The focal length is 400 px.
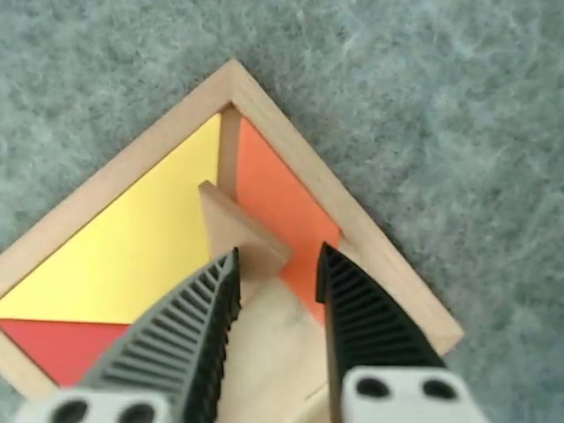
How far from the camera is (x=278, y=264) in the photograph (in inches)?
5.01

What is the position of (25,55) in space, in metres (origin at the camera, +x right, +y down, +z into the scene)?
(-0.081, -0.050, 0.125)

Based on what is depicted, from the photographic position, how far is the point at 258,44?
0.13 metres

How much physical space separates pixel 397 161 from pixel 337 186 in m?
0.03

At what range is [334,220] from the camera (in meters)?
0.13

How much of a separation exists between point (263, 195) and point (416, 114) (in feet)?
0.20

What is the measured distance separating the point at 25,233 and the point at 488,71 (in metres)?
0.16

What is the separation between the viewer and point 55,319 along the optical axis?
126mm

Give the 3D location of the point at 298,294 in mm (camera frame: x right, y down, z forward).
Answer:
(6, 28, 136)

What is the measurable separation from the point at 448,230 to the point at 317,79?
0.07m

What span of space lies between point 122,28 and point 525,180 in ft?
0.48

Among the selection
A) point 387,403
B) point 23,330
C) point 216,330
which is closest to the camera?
point 387,403

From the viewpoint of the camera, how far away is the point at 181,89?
130 millimetres

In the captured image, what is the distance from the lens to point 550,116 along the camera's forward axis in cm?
13.9

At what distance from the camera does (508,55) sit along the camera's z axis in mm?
136

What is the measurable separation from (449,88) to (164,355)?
0.12 m

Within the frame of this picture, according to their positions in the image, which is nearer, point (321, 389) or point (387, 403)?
point (387, 403)

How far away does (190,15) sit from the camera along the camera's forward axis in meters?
0.13

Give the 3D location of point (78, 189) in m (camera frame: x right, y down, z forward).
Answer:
(-0.062, -0.007, 0.123)

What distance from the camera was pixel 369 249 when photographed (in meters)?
0.13

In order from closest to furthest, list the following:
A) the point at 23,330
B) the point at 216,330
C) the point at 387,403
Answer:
the point at 387,403
the point at 216,330
the point at 23,330

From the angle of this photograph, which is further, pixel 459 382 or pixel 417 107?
pixel 417 107

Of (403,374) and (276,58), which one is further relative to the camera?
(276,58)
